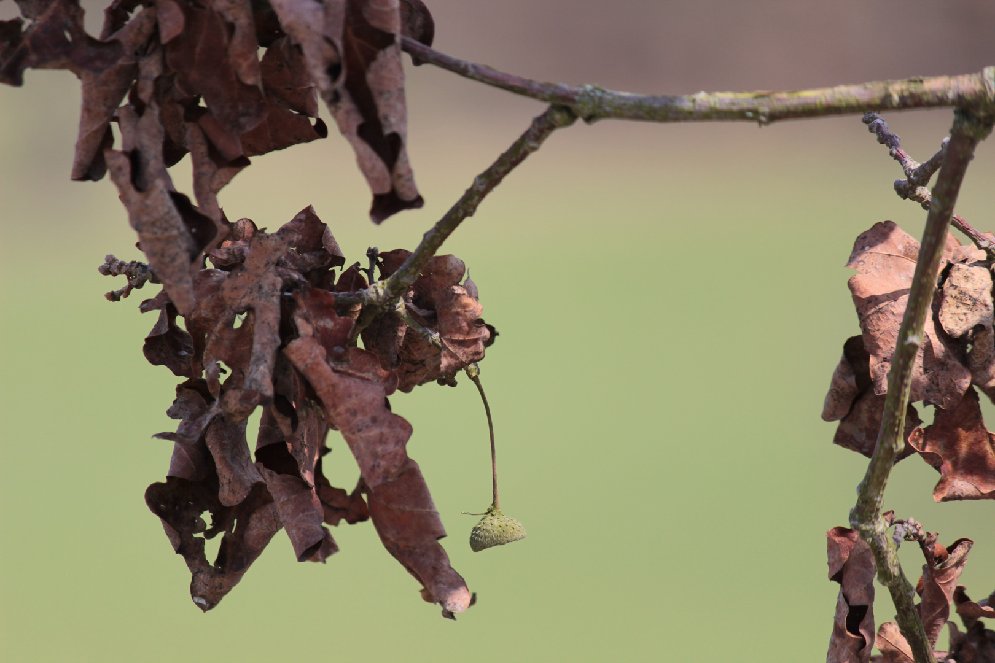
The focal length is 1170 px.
**What's the z-distance of the dried oak leaf at (382,470) from the camera? Use inches. No need to be exact. Don't use digits.**
Twelve inches.

**what's the real distance the dried oak leaf at (382,470) to the thin twig at (452,219)
Use inches. No need to be exact. Don't use digits.**
Three inches.

**Check whether pixel (144,132) lies at a greater depth than pixel (444,346). Reply YES or NO.**
NO.

**What's the range from the camera to the thin twig at (452,219)? Use inches. No need to be exact. Don't use digits.**
Thirteen inches.

**Pixel (373,15) vs pixel (228,567): is the first one nearer the camera? Reply YES or NO.**
YES.

